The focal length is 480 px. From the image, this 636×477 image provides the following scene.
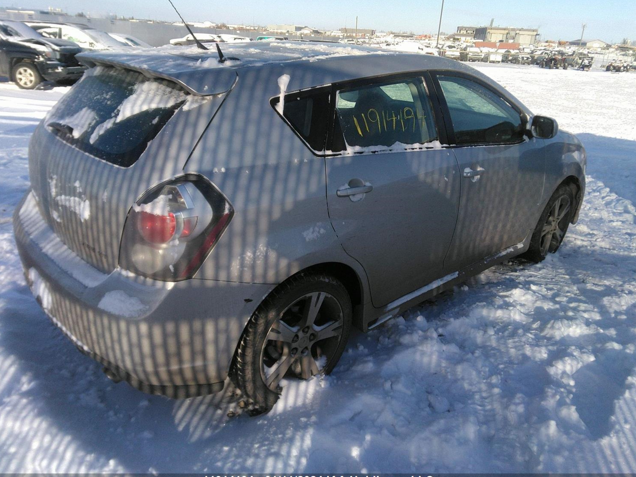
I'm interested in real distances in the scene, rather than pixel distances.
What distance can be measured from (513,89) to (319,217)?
57.0 feet

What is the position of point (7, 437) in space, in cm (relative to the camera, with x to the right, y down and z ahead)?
(-141, 90, 217)

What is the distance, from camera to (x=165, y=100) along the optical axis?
7.04 feet

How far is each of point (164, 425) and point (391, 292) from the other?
1.42m

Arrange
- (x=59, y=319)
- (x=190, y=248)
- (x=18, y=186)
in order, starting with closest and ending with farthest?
(x=190, y=248) < (x=59, y=319) < (x=18, y=186)

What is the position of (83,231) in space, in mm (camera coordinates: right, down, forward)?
(-1087, -33, 2203)

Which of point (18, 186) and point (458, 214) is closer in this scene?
point (458, 214)

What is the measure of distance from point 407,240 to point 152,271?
145 centimetres

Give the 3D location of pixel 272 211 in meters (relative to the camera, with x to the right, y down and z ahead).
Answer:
(-0.20, -0.12, 2.10)

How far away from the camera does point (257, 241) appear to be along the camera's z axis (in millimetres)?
2063

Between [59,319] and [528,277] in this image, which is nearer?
[59,319]

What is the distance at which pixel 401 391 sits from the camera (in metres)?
2.58

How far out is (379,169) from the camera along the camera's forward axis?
100.0 inches

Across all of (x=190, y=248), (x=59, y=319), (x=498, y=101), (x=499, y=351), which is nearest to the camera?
(x=190, y=248)

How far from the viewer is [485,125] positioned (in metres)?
3.31

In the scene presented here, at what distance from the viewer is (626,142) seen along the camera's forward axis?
8.90 m

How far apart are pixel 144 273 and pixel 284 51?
1583 millimetres

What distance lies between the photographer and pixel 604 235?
4839 millimetres

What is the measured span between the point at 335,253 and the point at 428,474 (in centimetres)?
110

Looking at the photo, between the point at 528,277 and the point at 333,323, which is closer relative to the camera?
the point at 333,323

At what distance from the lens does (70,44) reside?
13228 millimetres

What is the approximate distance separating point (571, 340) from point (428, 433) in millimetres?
1325

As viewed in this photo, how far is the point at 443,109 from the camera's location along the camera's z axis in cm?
298
